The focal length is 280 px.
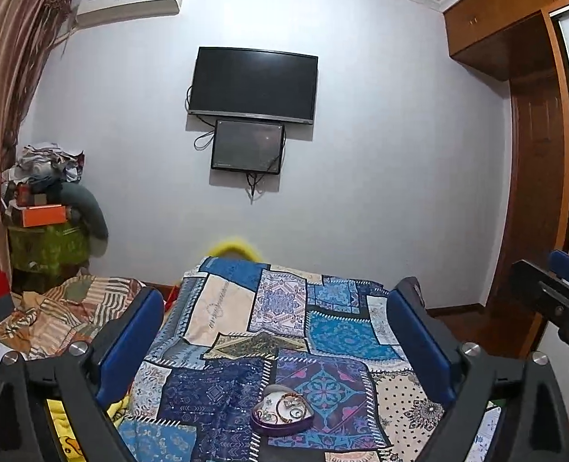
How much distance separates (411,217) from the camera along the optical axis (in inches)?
68.96

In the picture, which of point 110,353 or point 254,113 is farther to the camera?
point 254,113

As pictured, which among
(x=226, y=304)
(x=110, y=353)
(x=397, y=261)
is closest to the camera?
(x=110, y=353)

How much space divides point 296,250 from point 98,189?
135.4 centimetres

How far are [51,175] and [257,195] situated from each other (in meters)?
1.261

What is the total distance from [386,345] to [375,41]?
1792mm

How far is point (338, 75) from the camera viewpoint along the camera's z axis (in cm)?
152.2

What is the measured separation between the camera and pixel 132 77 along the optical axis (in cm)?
139.7

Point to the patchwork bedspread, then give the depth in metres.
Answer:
(333, 328), 0.822 metres

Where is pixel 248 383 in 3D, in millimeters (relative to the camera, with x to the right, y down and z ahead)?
(-63, 281, 458)

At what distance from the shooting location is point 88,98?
1.380 meters

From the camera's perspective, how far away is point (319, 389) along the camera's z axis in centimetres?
46.0

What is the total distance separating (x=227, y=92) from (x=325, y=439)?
1.596 metres

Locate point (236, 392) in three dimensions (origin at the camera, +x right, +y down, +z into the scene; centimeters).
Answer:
(-8.2, 28.5, 42.9)

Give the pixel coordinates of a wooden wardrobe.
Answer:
(538,192)

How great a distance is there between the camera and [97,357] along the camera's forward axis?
0.229ft

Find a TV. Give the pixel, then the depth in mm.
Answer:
(252, 85), 1429 mm

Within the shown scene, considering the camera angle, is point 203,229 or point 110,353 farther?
point 203,229

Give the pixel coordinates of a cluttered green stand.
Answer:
(47, 237)

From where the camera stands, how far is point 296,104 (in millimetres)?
1477

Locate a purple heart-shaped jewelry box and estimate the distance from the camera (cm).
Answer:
[283, 413], 38.2 cm

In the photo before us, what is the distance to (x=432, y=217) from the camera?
1769mm
